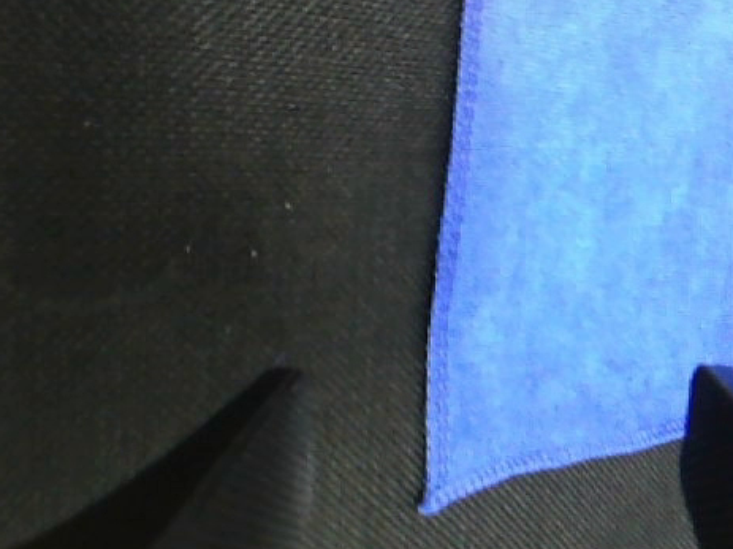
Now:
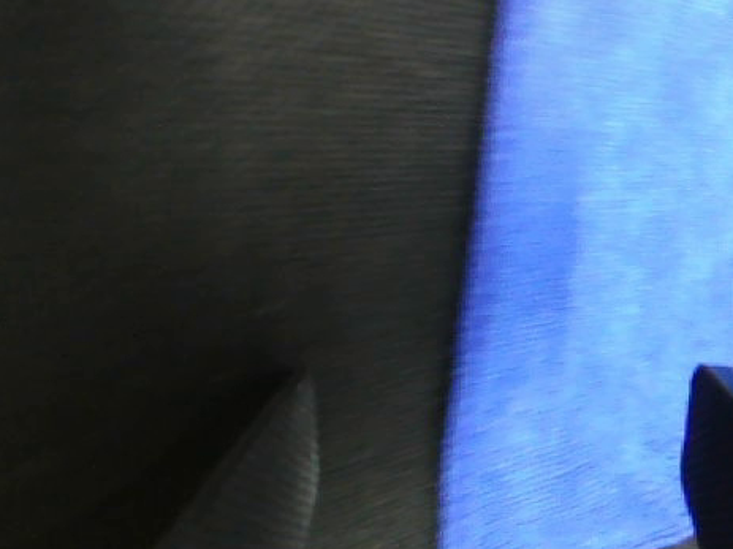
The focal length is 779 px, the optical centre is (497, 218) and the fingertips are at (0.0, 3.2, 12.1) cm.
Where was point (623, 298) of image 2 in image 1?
[579, 233]
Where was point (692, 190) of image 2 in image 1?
[639, 147]
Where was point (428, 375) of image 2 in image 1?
[412, 276]
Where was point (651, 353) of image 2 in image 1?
[607, 284]
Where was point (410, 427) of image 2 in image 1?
[398, 316]
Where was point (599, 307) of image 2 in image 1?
[557, 238]
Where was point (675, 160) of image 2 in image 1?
[622, 120]
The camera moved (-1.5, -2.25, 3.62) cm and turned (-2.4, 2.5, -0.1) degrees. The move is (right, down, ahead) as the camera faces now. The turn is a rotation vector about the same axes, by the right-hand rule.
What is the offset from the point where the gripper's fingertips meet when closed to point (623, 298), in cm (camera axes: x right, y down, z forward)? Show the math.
Same point in image 1: (579, 233)
Lens distortion: small
With the camera's turn undone = (579, 233) rotated by (2.4, -2.5, 0.1) degrees = (545, 200)
Parallax in y = 200 − 298 = -98 px
Pixels from centre = 200 − 218 = -18 px
Depth = (focal length × move down − pixels from centre × move ahead) ÷ parallax = (779 × (-2.25) − (-18) × 3.62) ÷ (-98) = (-1752.75 − (-65.16)) ÷ (-98) = -1687.59 ÷ (-98) = 17.2 cm
Right of the camera = (x − centre x) × depth ÷ focal length = (623 − 497) × 17.2 ÷ 779 = 2.8 cm
Down from the camera = (y − centre y) × depth ÷ focal length = (298 − 218) × 17.2 ÷ 779 = 1.8 cm
Offset = (right, down, depth) − fingertips = (2.8, 1.8, 17.2) − (0.0, 3.2, 12.1) = (2.8, -1.4, 5.1) cm
Would closing now pinch that exact spot? no
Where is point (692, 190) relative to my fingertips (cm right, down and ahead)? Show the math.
Same point in image 1: (639, 147)
Lens distortion: small
With the camera's turn undone = (639, 147) rotated by (2.4, -2.5, 0.1) degrees = (605, 115)
Parallax in x = 605 − 692 = -87 px
Pixels from centre = 605 − 497 = 108 px
Depth = (focal length × move right − pixels from centre × move ahead) ÷ parallax = (779 × (-1.5) − 108 × 3.62) ÷ (-87) = (-1168.5 − 390.96) ÷ (-87) = -1559.46 ÷ (-87) = 17.9 cm
Right of the camera = (x − centre x) × depth ÷ focal length = (692 − 497) × 17.9 ÷ 779 = 4.5 cm
Down from the camera = (y − centre y) × depth ÷ focal length = (190 − 218) × 17.9 ÷ 779 = -0.6 cm
Offset = (right, down, depth) − fingertips = (4.5, -0.6, 17.9) − (0.0, 3.2, 12.1) = (4.5, -3.8, 5.8) cm
Would closing now pinch that exact spot? no
